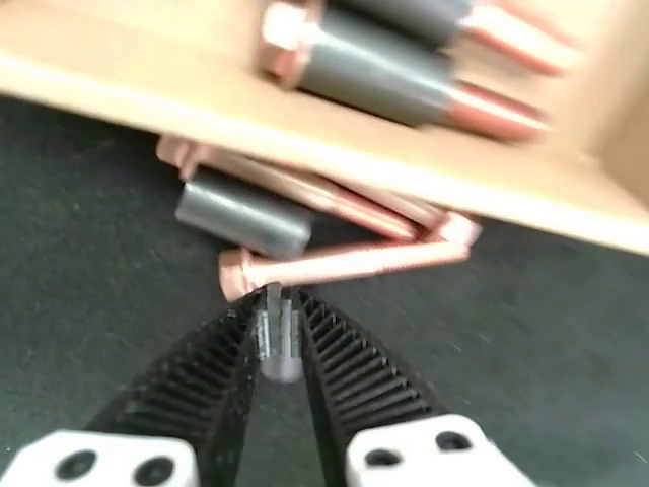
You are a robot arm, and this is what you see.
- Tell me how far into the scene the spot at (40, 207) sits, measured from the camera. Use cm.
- 11.5 centimeters
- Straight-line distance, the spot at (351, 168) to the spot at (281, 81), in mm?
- 33 millimeters
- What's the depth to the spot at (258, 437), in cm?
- 16.6 centimeters
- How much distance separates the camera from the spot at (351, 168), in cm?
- 8.0 centimeters
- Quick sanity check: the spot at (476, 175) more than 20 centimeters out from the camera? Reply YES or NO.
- NO
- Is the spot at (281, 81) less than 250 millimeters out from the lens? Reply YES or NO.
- YES
